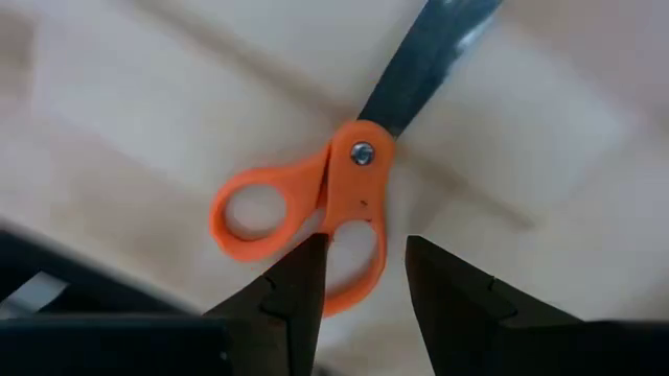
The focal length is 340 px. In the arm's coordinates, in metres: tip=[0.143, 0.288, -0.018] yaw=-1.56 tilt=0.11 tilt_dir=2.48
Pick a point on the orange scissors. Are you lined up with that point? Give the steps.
Orange scissors: pixel (332, 182)
Where the gripper would land: (367, 247)
Offset right in the image ≈ -0.012 m
Offset up in the image ≈ 0.025 m
Image right, in the arm's axes = (cos(yaw), sin(yaw)) = (cos(-1.56), sin(-1.56)) = (0.011, -1.000)
Image up, in the arm's axes = (-sin(yaw), cos(yaw)) = (1.000, 0.011)
Move = offset right · image right + offset up · image up = -0.012 · (0.011, -1.000) + 0.025 · (1.000, 0.011) = (0.025, 0.012) m
Target = tip + move = (0.143, 0.288) + (0.025, 0.012) = (0.168, 0.300) m
Distance to move = √(0.025² + 0.012²) = 0.028 m
Lined up (within 0.02 m)? 0.028 ≥ 0.02, so no
